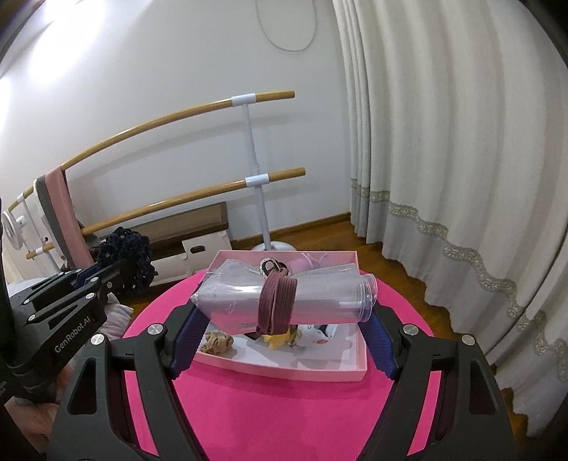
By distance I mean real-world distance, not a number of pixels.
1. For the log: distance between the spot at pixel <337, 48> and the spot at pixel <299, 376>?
Approximately 5.9 feet.
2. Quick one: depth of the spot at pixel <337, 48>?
Roughly 3.8 feet.
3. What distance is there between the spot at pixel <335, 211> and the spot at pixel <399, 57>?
4.5 feet or so.
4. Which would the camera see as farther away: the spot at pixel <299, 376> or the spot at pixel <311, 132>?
Looks like the spot at pixel <311, 132>.
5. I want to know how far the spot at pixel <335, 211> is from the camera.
Close to 6.1 feet.
